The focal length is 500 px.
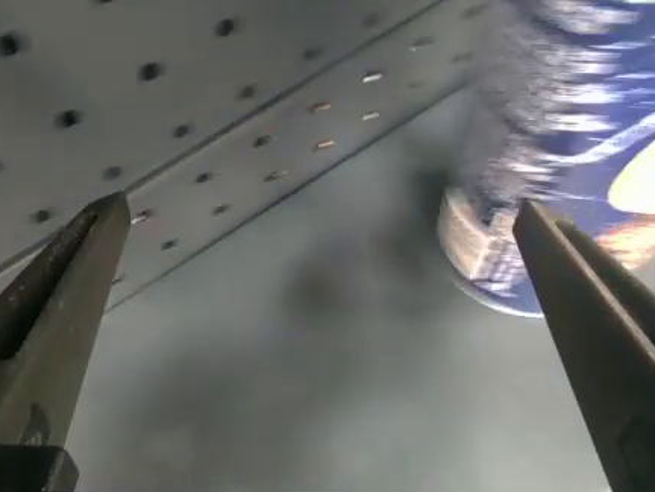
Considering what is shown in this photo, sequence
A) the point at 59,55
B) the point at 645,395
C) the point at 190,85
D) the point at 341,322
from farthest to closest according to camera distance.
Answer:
1. the point at 341,322
2. the point at 190,85
3. the point at 59,55
4. the point at 645,395

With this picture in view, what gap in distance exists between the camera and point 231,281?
194mm

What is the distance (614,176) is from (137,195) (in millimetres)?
138

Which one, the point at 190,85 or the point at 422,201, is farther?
the point at 422,201

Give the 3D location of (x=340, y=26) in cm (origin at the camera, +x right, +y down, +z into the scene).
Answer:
(0.4, -7.0, 15.8)

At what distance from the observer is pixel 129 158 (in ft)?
0.47

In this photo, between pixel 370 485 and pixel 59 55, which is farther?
pixel 370 485

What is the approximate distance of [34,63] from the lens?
10.7 centimetres

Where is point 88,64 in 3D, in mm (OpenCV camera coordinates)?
(-58, -44, 115)

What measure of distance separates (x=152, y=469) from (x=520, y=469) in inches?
4.76

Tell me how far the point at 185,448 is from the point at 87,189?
0.09 meters

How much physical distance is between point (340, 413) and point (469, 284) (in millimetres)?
67

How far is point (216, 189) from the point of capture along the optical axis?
0.18 m

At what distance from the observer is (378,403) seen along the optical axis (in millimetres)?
173

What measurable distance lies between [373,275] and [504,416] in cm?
6.5

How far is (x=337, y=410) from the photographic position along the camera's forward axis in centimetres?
17.2

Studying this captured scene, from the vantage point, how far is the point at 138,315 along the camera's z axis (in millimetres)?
190

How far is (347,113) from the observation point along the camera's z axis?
194 millimetres

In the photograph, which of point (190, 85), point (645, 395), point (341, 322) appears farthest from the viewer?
point (341, 322)

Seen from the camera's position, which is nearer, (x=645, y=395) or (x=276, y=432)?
(x=645, y=395)

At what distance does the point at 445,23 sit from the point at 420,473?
16.0cm

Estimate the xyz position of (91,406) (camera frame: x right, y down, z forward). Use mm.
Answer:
(-87, 59, 175)

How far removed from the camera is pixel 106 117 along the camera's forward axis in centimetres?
13.0
